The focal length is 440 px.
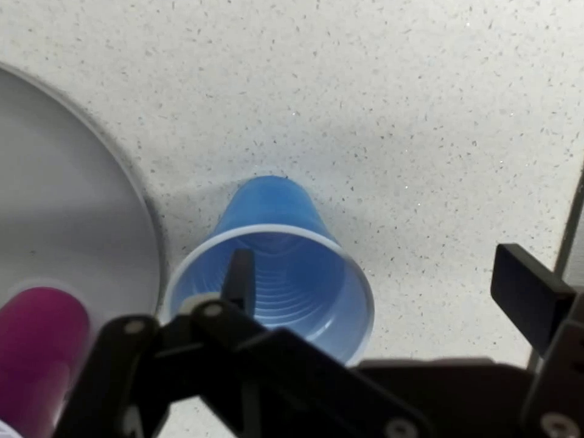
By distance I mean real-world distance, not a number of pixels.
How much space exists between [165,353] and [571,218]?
308mm

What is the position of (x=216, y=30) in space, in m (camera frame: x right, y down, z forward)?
(-0.044, -0.111, 0.259)

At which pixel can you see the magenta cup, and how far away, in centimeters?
(13, 352), 25.2 centimeters

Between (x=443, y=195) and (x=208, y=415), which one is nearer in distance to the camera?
(x=443, y=195)

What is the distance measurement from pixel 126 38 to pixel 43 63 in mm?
53

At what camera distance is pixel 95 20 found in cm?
25.5

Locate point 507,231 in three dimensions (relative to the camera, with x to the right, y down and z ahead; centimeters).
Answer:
(15.2, 0.9, 31.4)

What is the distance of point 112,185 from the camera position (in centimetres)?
28.9

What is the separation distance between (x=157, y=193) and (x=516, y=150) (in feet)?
0.784

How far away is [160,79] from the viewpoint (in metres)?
0.268

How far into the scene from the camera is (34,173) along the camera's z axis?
0.286m

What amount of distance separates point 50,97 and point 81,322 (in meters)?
0.154

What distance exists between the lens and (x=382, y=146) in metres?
0.288

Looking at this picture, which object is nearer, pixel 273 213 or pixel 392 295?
pixel 273 213

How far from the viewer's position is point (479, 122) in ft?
0.931

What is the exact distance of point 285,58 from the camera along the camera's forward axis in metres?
0.266

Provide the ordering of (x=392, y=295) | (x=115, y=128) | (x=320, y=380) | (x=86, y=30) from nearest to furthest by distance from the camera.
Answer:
1. (x=320, y=380)
2. (x=86, y=30)
3. (x=115, y=128)
4. (x=392, y=295)

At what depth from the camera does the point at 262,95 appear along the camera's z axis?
0.274m
